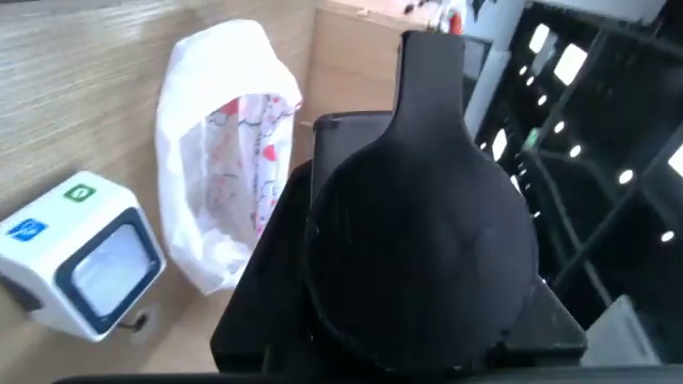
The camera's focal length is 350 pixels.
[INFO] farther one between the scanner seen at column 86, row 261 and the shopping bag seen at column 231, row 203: the shopping bag
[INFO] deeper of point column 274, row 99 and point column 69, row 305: point column 274, row 99
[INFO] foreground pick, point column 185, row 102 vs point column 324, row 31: point column 185, row 102
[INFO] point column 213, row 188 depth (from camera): 55.0 cm
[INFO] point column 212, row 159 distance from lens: 52.1 cm
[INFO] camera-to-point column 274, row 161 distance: 54.1 cm
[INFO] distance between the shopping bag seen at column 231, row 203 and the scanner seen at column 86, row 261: 29.3 cm
